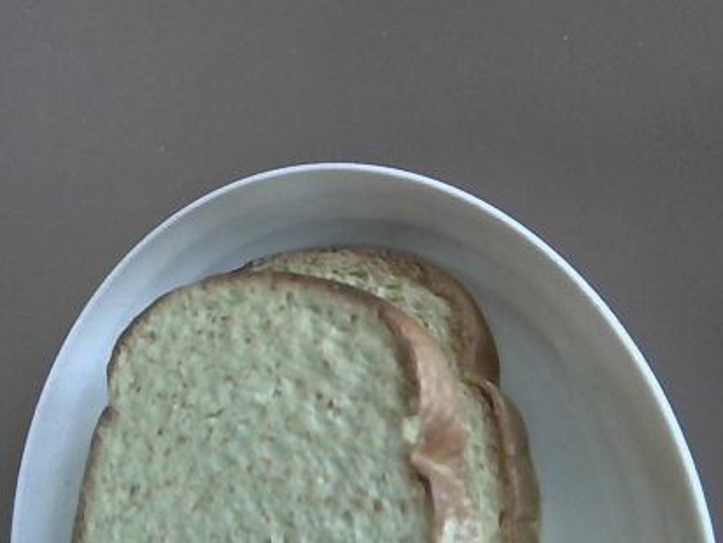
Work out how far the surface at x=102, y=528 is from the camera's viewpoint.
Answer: 21.1 centimeters.
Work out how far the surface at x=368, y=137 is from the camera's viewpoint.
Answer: 24.0 centimeters.
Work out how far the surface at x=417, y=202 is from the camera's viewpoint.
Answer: 20.5 centimeters.
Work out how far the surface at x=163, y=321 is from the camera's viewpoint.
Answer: 21.3 centimeters.
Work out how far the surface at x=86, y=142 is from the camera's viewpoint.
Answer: 30.1 centimeters.
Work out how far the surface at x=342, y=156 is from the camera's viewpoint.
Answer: 24.4 centimeters.
